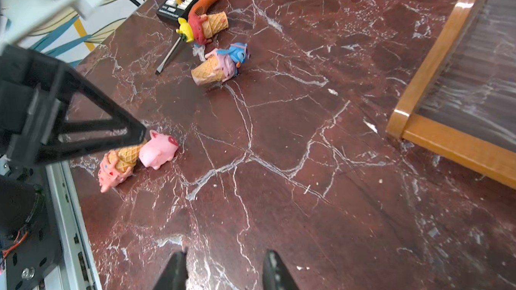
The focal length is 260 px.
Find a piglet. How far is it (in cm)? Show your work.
Location: (158, 151)
Edges: (149, 166), (166, 134)
Apparent size = √((166 - 149)² + (166 - 134)²) = 36 px
True size ≈ 3.9 cm
Depth = focal length · true size / apparent size = 260 · 3.9 / 36 = 28.2 cm
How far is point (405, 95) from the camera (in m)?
0.195
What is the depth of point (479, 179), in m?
0.188
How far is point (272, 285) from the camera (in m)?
0.078
